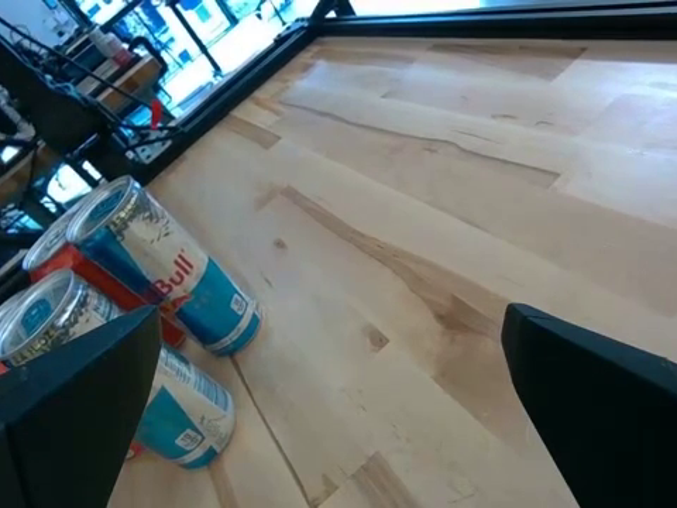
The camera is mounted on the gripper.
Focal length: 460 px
Operator: How much lateral travel brings the tool tip in line with the silver can located at column 65, row 309 in inches?
Robot: 4.5 to the left
Operator: How much lateral travel brings the tool tip in line with the silver-and-blue drink can located at column 124, row 232 in inches?
Robot: 4.2 to the left
Operator: How much lateral travel brings the tool tip in line with the red can located at column 52, row 254 in inches?
Robot: 6.1 to the left
Operator: How much lateral travel brings the tool tip in line with the blue-tab can located at column 188, row 422 in inches?
Robot: 2.8 to the left
Operator: What is the forward (approach-axis) distance from the jaw tips to the blue-tab can located at column 188, row 422 in inches? Leave out the unit.
Robot: 4.4
Operator: Along the approach direction, how far must the gripper still advance to reach the red can located at column 52, row 254 in inches? Leave out the unit.
Robot: 6.3
Operator: tcp to the silver can located at column 65, row 309 along the approach axis, how far
In inches, please. Leave out the unit.
Robot: 3.6
Operator: How far forward along the tool axis does the silver-and-blue drink can located at column 124, row 232 sit relative to the gripper's fingertips in inches? Leave out the unit.
Robot: 5.8
